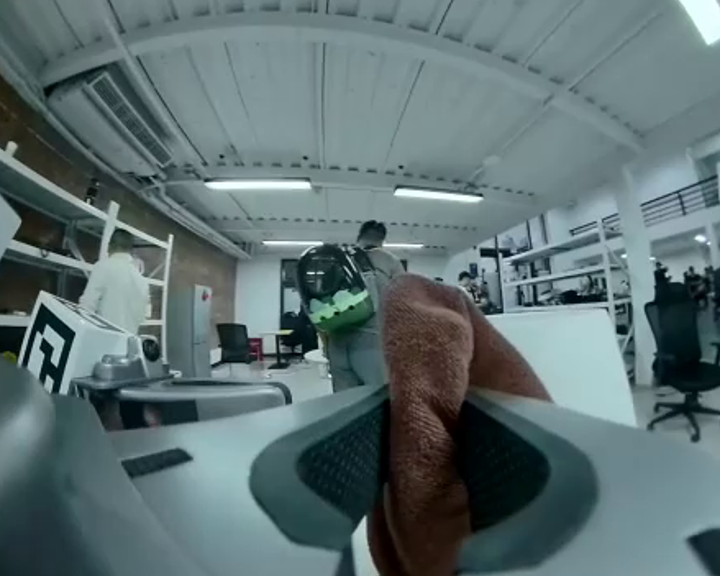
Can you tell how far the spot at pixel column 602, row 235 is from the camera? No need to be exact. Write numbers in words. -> One hundred seventy-four centimetres.
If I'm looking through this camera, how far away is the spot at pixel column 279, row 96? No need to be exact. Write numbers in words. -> One hundred eighty-six centimetres.
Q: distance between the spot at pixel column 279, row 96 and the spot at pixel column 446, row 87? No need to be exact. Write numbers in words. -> One hundred forty-five centimetres.
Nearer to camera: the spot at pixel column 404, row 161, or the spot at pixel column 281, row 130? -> The spot at pixel column 281, row 130.
